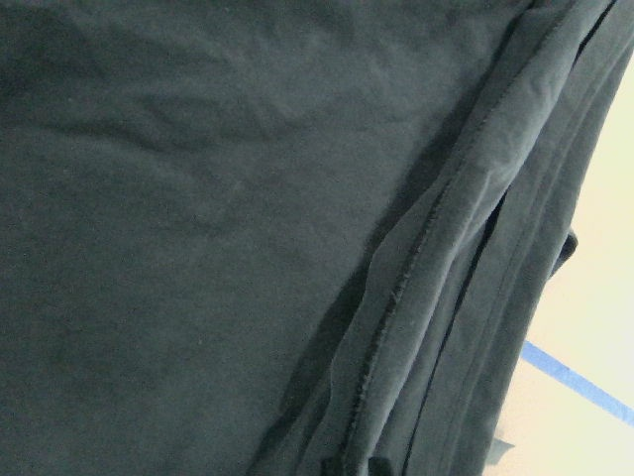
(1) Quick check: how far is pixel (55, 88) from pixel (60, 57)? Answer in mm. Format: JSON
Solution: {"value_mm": 11}
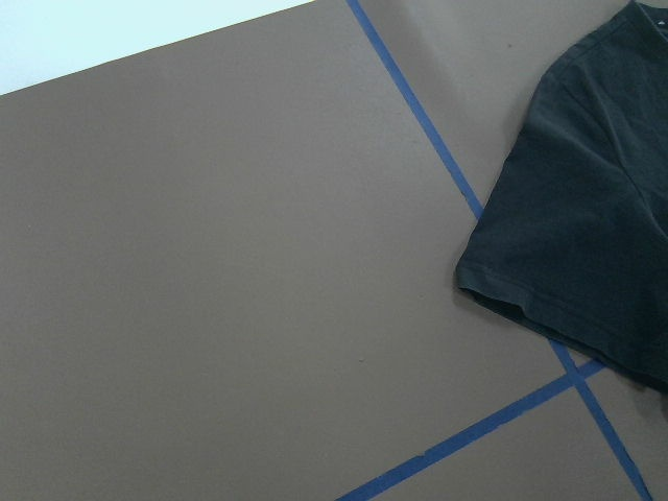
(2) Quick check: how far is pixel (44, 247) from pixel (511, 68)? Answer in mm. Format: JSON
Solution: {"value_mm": 433}
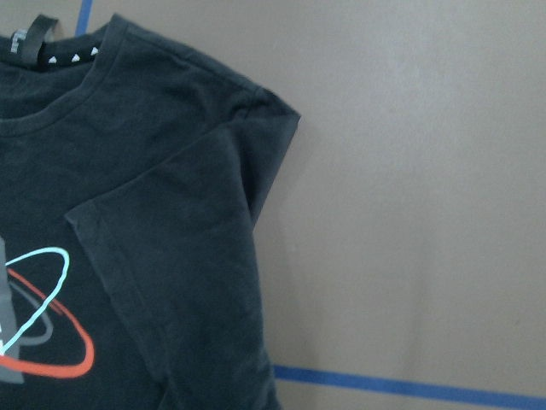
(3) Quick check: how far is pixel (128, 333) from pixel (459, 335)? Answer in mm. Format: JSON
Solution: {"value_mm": 238}
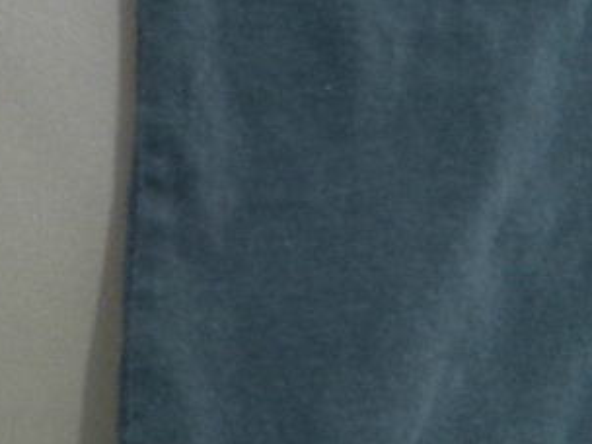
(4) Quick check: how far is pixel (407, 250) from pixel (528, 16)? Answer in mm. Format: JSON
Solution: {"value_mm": 51}
